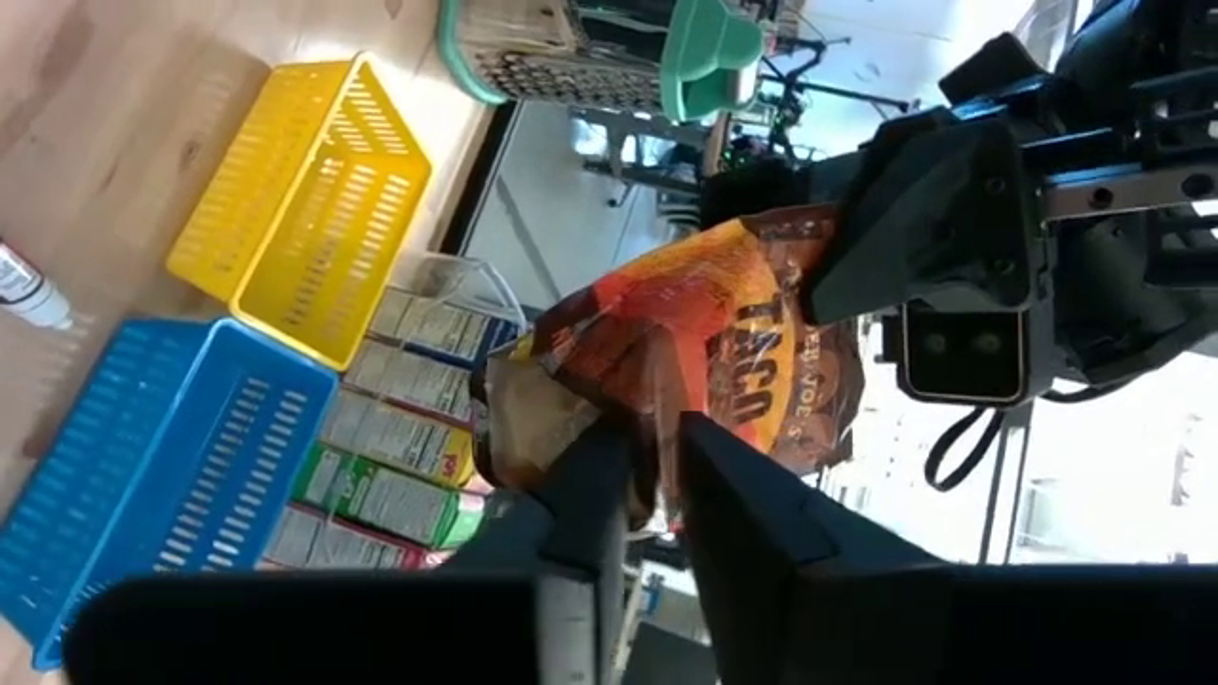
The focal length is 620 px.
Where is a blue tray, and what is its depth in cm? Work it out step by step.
Pixel: (155, 495)
Endpoints: (54, 444), (254, 561)
Span in the image = sqrt((254 - 54)^2 + (561 - 444)^2) = 232 px
Real span ≈ 11.7 cm
Distance from the camera = focal length * real span / span in the image = 620 * 11.7 / 232 = 31.3 cm
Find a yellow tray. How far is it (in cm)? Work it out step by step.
Pixel: (294, 234)
Endpoints: (231, 148), (400, 243)
Span in the image = sqrt((400 - 231)^2 + (243 - 148)^2) = 194 px
Real span ≈ 11.0 cm
Distance from the camera = focal length * real span / span in the image = 620 * 11.0 / 194 = 35.2 cm
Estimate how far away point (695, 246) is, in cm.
14.4
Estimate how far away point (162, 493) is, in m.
0.337
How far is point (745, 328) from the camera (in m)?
0.142
